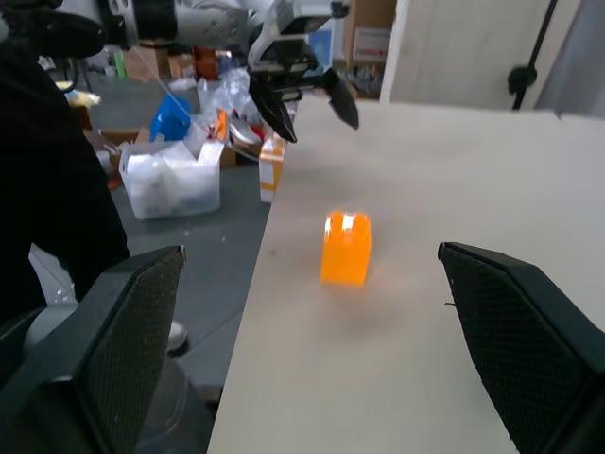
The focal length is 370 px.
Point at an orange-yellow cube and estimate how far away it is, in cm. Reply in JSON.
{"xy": [345, 248], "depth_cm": 24.3}
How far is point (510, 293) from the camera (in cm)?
7.1
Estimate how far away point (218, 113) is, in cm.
162.5
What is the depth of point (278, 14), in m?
0.32
